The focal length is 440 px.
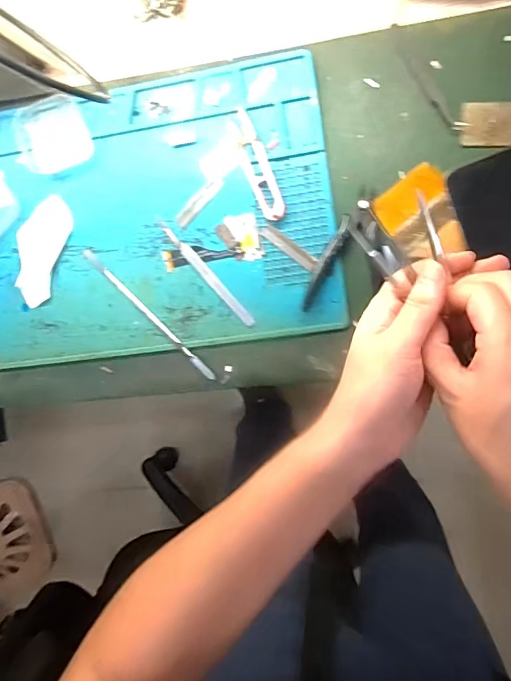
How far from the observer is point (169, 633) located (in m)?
0.309

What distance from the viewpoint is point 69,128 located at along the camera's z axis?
1.324 ft

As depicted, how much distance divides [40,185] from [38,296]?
4.18 inches

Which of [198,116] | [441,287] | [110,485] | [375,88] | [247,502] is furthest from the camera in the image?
[110,485]

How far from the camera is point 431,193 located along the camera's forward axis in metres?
0.349

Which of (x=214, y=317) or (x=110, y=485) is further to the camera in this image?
(x=110, y=485)

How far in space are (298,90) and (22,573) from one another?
1.525 meters

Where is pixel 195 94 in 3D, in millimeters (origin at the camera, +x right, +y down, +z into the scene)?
(-54, -224, 376)

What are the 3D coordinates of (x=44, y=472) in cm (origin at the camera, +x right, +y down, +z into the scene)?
(-60.7, 36.7, 144.8)

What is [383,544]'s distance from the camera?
70.9 centimetres

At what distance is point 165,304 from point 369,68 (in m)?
0.282

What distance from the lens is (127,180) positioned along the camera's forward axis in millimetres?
410

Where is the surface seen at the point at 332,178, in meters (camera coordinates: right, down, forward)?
(0.069, -0.144, 0.369)

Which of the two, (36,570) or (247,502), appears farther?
(36,570)

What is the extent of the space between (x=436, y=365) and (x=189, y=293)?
0.239 meters

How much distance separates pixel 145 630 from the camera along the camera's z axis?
312 millimetres

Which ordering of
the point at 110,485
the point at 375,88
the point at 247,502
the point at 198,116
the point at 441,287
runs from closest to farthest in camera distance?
the point at 441,287
the point at 247,502
the point at 375,88
the point at 198,116
the point at 110,485

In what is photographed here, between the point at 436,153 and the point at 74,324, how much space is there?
1.225 ft

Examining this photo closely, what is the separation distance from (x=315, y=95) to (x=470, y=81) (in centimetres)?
13.3

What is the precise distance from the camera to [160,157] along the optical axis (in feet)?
1.303

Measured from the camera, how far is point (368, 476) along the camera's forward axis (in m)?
0.297

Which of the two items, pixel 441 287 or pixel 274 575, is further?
pixel 274 575

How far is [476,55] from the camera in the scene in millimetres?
323
